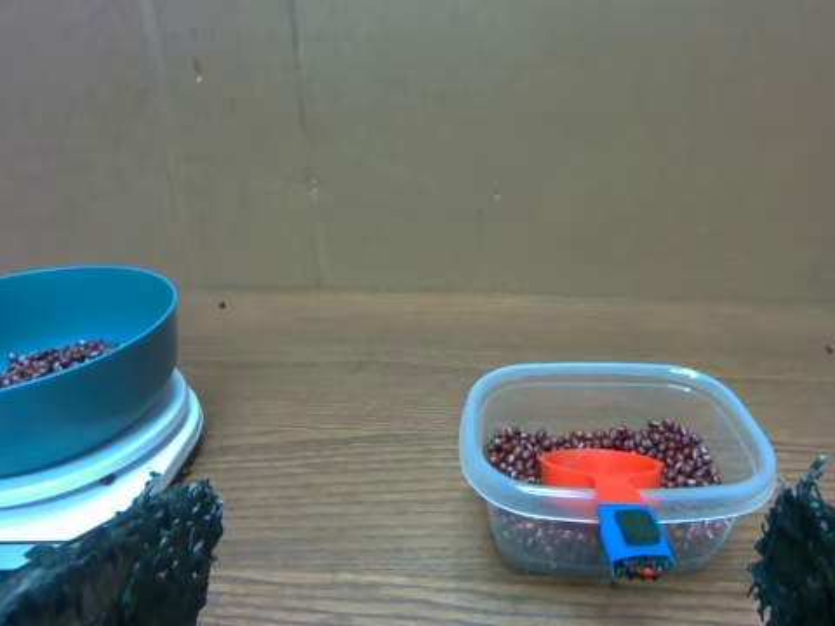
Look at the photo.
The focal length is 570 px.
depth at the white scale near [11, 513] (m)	0.294
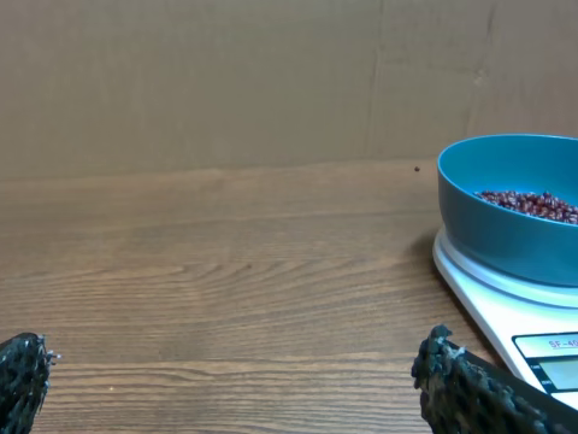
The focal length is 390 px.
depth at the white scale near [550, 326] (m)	0.269
